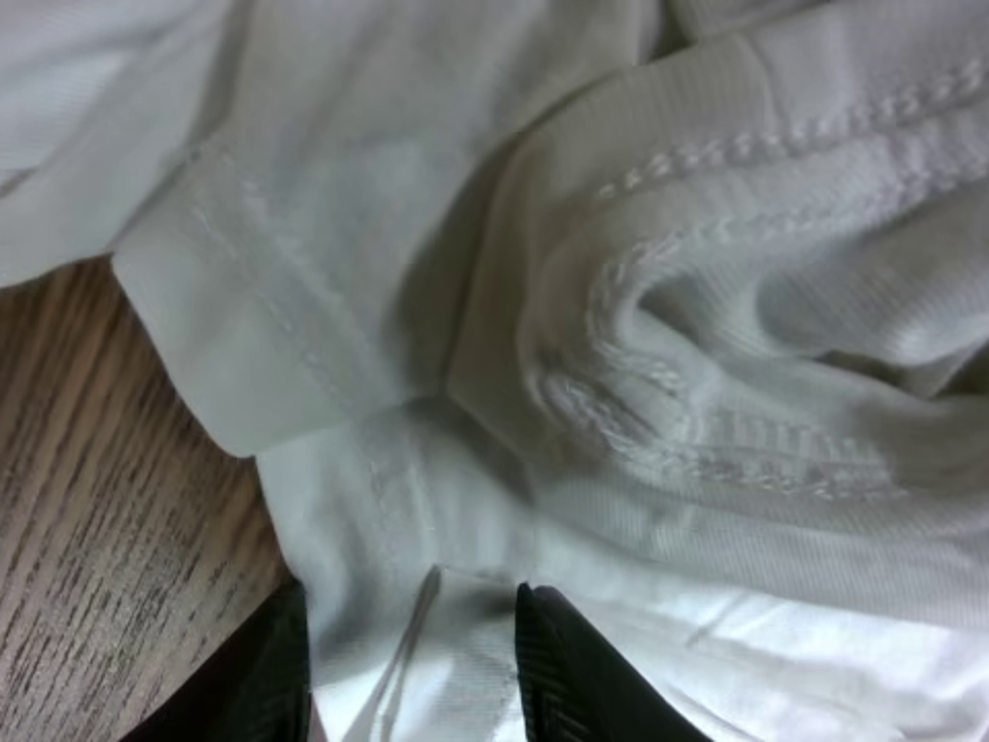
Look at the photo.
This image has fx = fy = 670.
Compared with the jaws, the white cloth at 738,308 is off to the right.
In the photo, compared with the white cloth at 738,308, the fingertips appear lower.
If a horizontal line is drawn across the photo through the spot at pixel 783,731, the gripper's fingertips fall above it.
